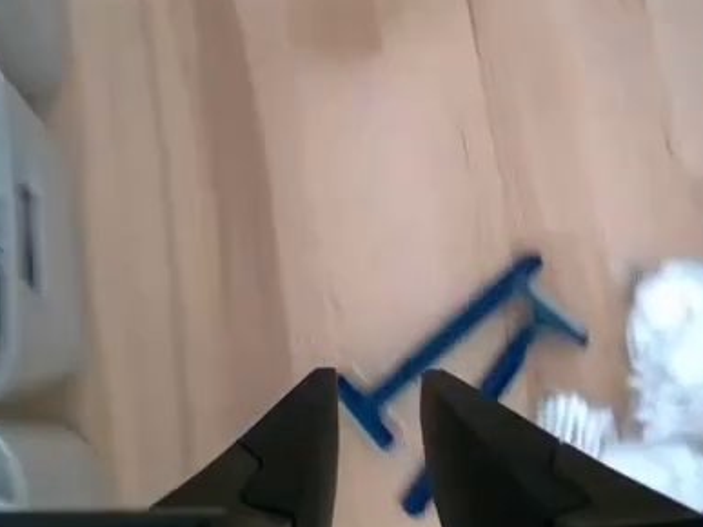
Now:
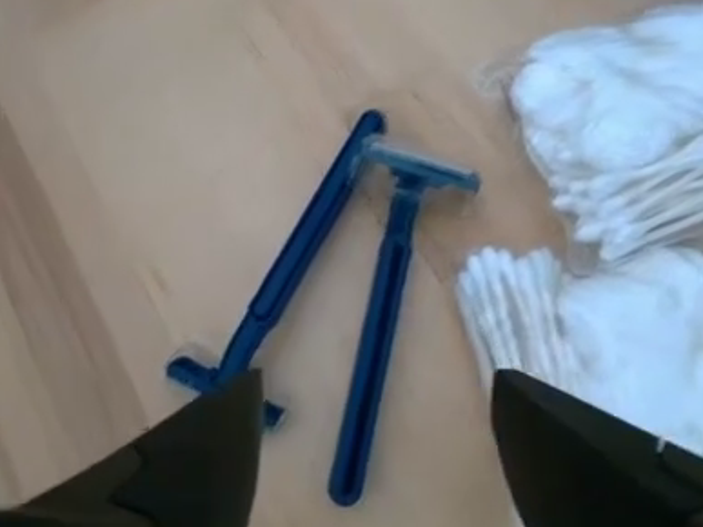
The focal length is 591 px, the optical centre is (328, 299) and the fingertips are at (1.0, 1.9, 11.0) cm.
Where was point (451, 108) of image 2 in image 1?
[589, 274]
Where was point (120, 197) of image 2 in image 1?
[329, 227]
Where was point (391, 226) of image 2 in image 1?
[515, 345]
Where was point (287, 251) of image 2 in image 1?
[437, 326]
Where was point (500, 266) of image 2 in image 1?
[577, 412]
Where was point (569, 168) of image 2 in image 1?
[651, 367]
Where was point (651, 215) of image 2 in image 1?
[688, 423]
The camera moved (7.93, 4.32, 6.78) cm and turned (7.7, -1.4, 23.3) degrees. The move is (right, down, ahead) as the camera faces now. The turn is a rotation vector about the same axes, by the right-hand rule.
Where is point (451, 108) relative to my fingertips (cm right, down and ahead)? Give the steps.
Match in image 1: (589, 274)
Lens distortion: small
With the camera's turn undone = (589, 274) rotated by (-7.7, 1.4, -23.3) degrees = (588, 247)
Parallax in y = 247 - 108 = 139 px
Pixels from centre = 247 - 299 = -52 px
Depth = (focal length * move down - pixels from centre * move ahead) / parallax = (591 * 4.32 - (-52) * 6.78) / 139 = (2553.12 - (-352.56)) / 139 = 2905.68 / 139 = 20.9 cm
Right of the camera = (x - centre x) * depth / focal length = (451 - 328) * 20.9 / 591 = 4.3 cm
Down from the camera = (y - centre y) * depth / focal length = (108 - 299) * 20.9 / 591 = -6.8 cm
Offset = (right, down, depth) - fingertips = (4.3, -6.8, 20.9) - (1.0, 1.9, 11.0) = (3.3, -8.7, 9.9) cm
Would the fingertips close on that exact spot? no
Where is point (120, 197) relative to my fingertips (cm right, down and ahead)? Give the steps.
Match in image 1: (329, 227)
Lens distortion: small
With the camera's turn undone = (329, 227) rotated by (-7.7, 1.4, -23.3) degrees = (331, 307)
Parallax in x = 331 - 120 = 211 px
Pixels from centre = 331 - 328 = 3 px
Depth = (focal length * move right - pixels from centre * move ahead) / parallax = (591 * 7.93 - 3 * 6.78) / 211 = (4686.63 - 20.34) / 211 = 4666.29 / 211 = 22.1 cm
Right of the camera = (x - centre x) * depth / focal length = (120 - 328) * 22.1 / 591 = -7.8 cm
Down from the camera = (y - centre y) * depth / focal length = (197 - 299) * 22.1 / 591 = -3.8 cm
Offset = (right, down, depth) - fingertips = (-7.8, -3.8, 22.1) - (1.0, 1.9, 11.0) = (-8.8, -5.7, 11.1) cm
Would the fingertips close on that exact spot? no
